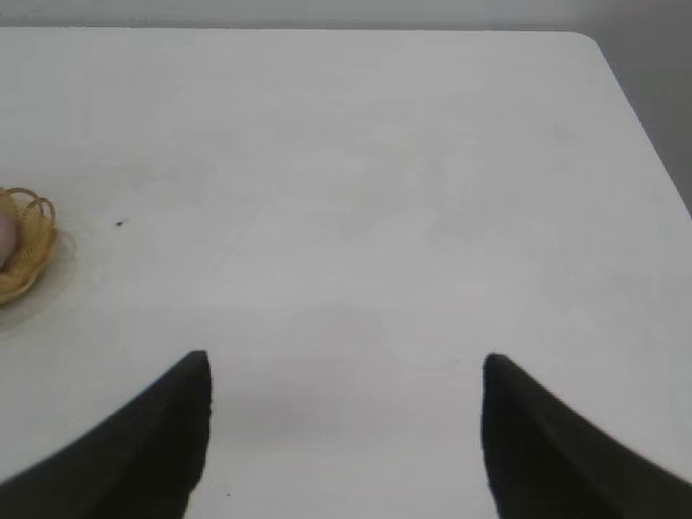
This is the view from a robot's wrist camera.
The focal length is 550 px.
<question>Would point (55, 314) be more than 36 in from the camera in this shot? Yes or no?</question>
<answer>no</answer>
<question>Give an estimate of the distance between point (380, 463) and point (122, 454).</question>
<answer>about 10.5 in</answer>
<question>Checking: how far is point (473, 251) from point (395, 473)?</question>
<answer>about 7.1 in</answer>
